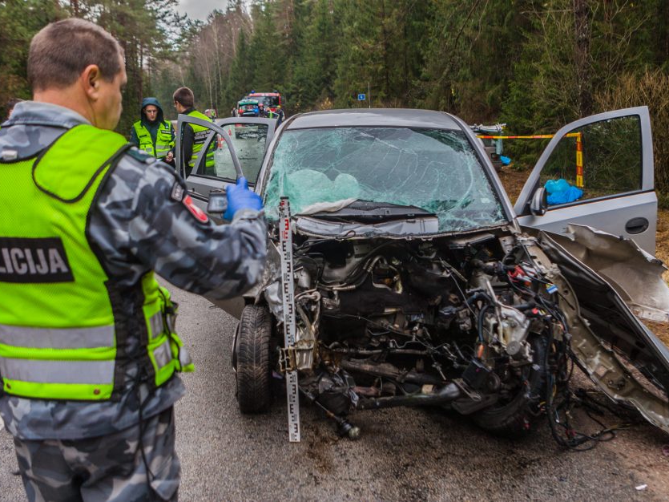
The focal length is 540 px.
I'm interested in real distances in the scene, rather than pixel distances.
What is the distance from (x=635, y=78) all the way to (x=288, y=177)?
8.29 m

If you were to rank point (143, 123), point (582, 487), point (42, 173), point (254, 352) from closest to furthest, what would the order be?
point (42, 173), point (582, 487), point (254, 352), point (143, 123)

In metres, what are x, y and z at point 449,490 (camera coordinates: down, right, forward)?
(1.22, 0.59, 2.77)

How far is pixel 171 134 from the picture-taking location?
7570 millimetres

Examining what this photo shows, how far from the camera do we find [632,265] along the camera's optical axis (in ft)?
11.8

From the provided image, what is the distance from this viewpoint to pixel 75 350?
136cm

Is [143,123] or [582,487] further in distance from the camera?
[143,123]

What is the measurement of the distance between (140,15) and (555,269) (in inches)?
916

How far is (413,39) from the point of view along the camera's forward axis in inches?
1141

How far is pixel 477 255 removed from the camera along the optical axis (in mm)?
3580

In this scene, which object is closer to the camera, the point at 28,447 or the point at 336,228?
the point at 28,447

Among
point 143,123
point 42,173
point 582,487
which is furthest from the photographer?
point 143,123

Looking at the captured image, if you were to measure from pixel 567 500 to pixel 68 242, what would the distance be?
257 centimetres

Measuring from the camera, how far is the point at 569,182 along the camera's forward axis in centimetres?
528

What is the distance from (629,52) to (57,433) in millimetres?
12709

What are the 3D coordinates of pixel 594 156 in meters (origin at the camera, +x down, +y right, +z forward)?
(-0.92, 2.54, 5.35)

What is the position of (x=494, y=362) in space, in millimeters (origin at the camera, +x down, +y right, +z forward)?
(602, 868, 2952)

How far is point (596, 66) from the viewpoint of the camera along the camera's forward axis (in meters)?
11.6

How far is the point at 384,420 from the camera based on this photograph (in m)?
3.49

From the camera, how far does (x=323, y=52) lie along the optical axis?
47554 mm

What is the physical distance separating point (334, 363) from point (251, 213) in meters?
1.97

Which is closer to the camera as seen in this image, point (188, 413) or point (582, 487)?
point (582, 487)

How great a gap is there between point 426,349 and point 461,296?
1.30ft
